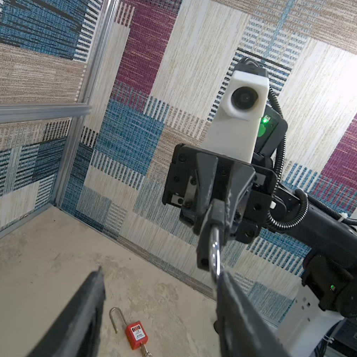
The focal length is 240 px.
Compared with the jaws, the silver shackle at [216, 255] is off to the right.
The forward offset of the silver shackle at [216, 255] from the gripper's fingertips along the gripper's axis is 1.0 inches.
